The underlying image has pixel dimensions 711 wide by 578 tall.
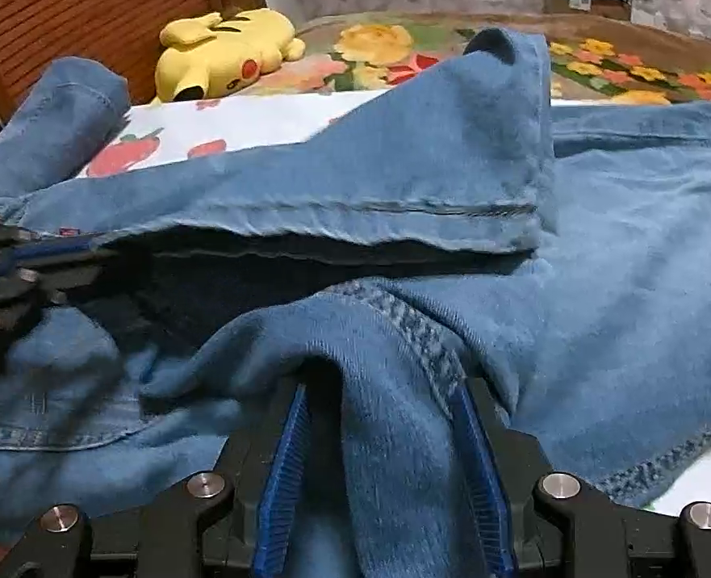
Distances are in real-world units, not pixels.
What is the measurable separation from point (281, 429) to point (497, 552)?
48mm

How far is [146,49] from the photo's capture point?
990 mm

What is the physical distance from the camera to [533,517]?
74 millimetres

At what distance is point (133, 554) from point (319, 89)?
102.5 cm

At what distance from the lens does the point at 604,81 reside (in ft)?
2.713

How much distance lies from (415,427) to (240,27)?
1153mm

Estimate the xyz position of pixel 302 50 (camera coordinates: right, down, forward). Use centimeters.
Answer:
(-13.4, -58.1, 111.7)

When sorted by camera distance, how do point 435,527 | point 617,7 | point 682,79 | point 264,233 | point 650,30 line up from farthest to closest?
1. point 617,7
2. point 650,30
3. point 682,79
4. point 264,233
5. point 435,527

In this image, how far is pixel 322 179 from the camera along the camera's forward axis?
0.152 m

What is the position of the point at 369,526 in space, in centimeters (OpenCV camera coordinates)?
(0.3, 5.6, 10.8)

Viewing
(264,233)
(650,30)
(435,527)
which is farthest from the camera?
(650,30)

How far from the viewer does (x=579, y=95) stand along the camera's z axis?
2.632 ft

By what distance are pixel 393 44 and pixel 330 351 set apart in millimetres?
1163

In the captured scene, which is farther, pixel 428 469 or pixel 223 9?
pixel 223 9

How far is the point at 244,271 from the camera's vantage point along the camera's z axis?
5.95 inches

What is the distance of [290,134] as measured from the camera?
1.115 feet

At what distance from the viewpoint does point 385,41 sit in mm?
1125

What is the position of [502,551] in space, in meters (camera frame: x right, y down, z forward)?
(0.023, 0.042, 0.070)

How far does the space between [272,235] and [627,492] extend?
0.139 m

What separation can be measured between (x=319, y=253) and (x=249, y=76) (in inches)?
39.89

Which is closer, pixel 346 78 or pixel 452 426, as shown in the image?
pixel 452 426

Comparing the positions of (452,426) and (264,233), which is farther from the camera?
(264,233)

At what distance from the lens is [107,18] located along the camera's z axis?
866 mm
